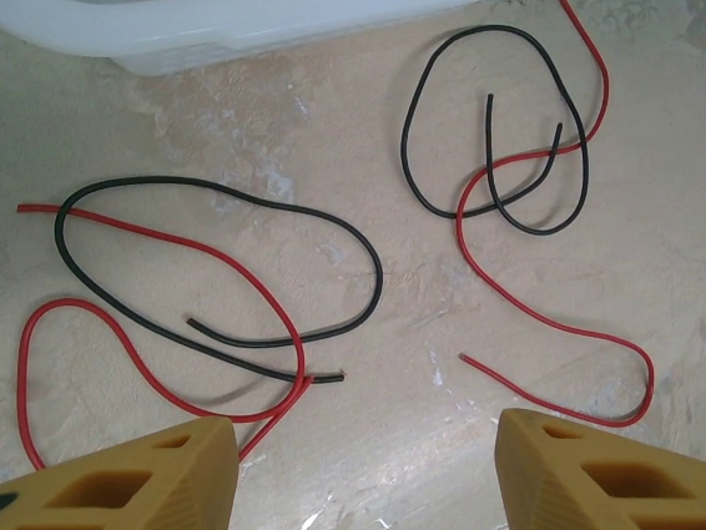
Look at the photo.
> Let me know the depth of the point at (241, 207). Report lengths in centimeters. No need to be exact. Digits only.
24
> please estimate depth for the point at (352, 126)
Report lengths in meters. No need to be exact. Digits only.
0.26
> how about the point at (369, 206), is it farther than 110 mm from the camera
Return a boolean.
True
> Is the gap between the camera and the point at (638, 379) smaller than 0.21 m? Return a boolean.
False
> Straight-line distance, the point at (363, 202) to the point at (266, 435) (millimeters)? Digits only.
126
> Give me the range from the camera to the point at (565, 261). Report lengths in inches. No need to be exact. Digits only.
12
